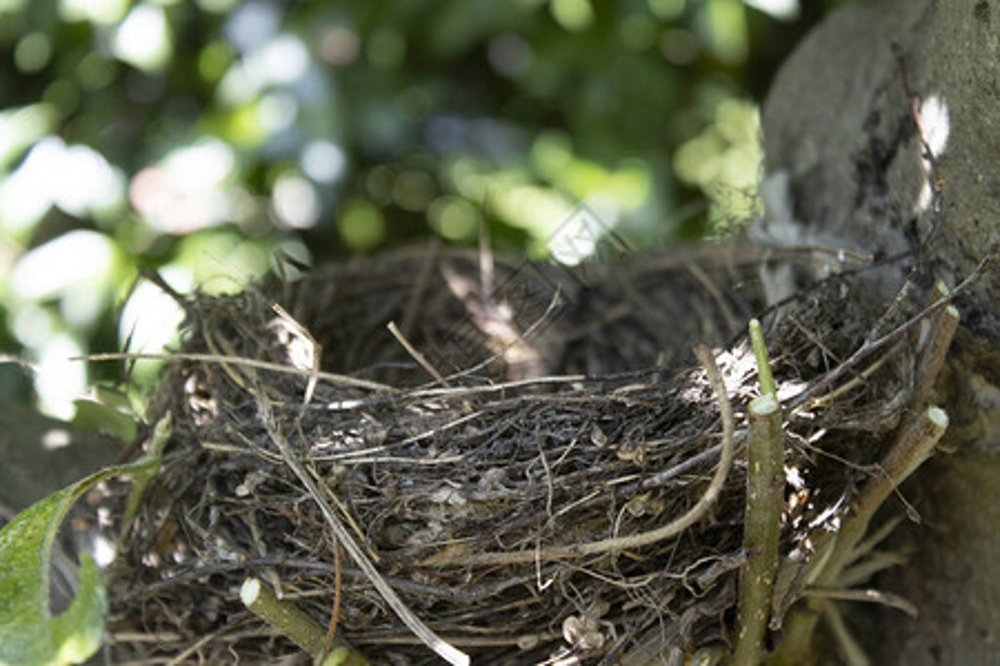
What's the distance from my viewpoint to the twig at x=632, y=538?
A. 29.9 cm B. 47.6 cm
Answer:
A
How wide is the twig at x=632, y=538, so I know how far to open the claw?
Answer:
0.2 cm.
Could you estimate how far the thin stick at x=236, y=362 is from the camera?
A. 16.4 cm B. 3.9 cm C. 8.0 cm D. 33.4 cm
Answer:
D
